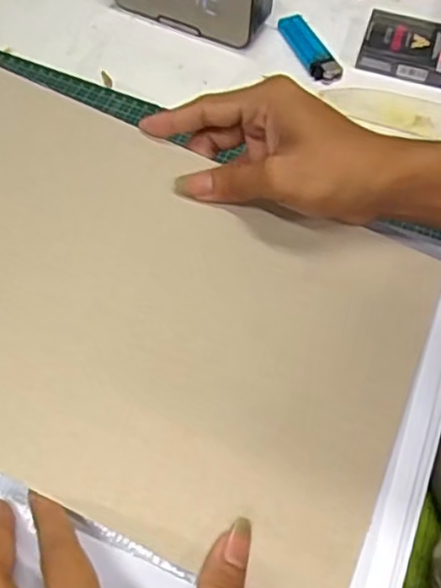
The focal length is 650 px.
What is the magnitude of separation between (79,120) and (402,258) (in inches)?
8.31

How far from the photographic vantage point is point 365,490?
0.327 m

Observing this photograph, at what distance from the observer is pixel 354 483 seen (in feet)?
1.075

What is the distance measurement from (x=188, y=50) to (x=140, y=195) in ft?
0.788

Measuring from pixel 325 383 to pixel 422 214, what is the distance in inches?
4.23

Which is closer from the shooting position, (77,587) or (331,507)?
(77,587)

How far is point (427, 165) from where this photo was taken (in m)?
0.344

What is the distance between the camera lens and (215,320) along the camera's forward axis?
0.353 metres

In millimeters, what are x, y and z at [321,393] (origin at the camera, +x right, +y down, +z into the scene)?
(53, 52, 349)

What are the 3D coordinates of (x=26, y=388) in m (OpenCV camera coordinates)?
(-0.097, 0.047, 0.326)

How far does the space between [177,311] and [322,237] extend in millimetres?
96

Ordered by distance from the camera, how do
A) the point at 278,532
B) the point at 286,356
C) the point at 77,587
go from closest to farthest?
1. the point at 77,587
2. the point at 278,532
3. the point at 286,356

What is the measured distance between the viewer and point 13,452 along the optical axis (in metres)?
0.311

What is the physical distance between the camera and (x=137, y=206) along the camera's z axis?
1.223 ft

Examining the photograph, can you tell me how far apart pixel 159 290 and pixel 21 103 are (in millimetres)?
150

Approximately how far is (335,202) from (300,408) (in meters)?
0.109

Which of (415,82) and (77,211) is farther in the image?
(415,82)

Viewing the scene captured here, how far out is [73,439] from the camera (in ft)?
1.045

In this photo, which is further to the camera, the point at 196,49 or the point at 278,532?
the point at 196,49

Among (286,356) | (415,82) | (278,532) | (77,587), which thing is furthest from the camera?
(415,82)

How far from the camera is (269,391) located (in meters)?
0.344

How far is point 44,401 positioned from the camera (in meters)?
0.324

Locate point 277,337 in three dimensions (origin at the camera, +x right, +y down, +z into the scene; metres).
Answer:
(0.031, 0.023, 0.357)
